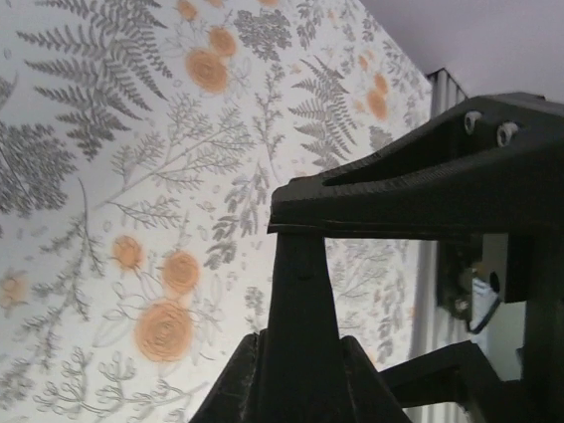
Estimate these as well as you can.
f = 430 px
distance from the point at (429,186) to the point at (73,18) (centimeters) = 29.6
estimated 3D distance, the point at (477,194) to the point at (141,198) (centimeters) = 24.4
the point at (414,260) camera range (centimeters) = 50.0
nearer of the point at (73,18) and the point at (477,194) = point at (477,194)
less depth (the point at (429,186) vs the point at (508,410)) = point at (429,186)
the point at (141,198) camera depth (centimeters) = 29.5
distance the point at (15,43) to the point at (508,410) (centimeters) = 32.2
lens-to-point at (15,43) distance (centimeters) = 26.7
